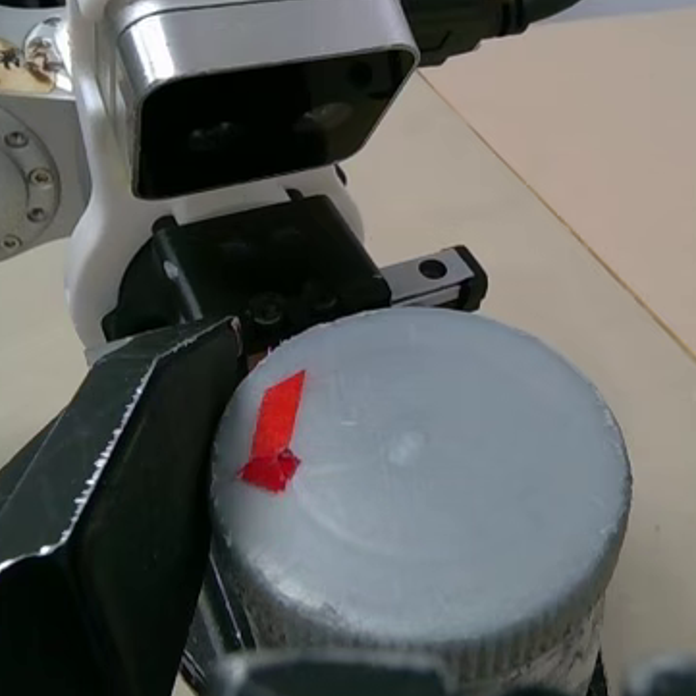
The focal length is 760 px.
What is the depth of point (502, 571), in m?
0.072
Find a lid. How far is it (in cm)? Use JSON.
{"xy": [419, 479], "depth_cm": 8.0}
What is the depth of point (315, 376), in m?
0.086
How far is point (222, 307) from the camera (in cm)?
13.4
